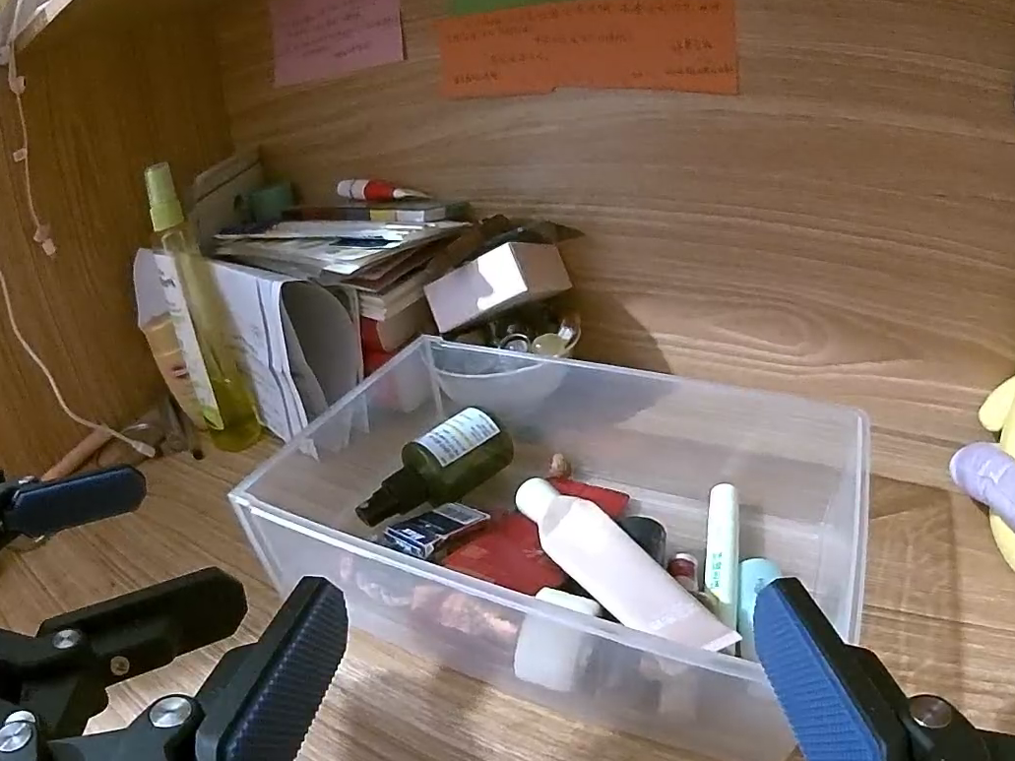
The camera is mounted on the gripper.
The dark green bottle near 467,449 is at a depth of 33 centimeters.
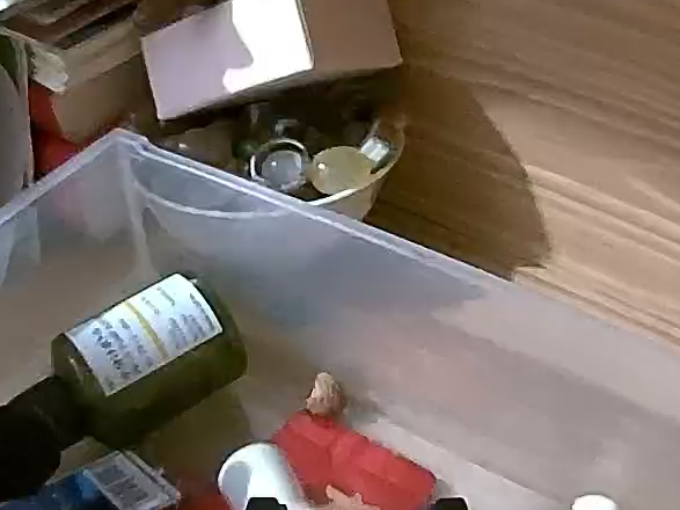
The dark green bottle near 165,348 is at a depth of 21 centimeters.
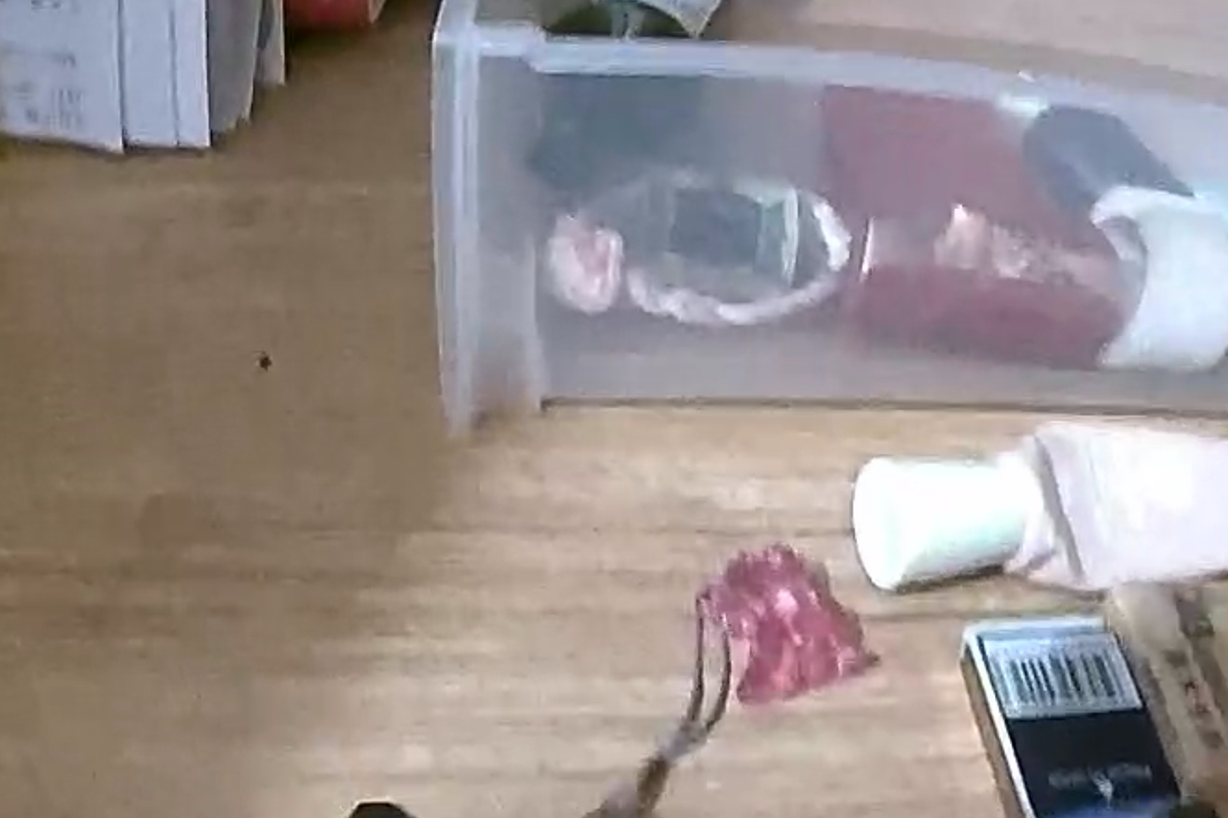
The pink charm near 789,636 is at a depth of 18 centimeters.
